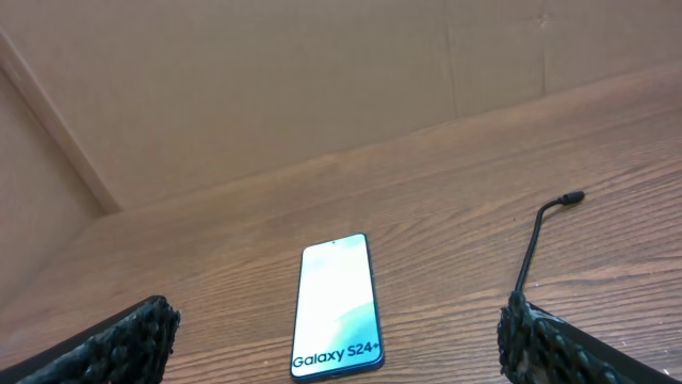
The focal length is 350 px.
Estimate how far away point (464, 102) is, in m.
0.589
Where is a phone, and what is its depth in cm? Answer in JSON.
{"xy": [337, 346], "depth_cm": 27.3}
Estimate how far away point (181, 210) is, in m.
0.609
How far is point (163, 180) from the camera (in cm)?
66.0
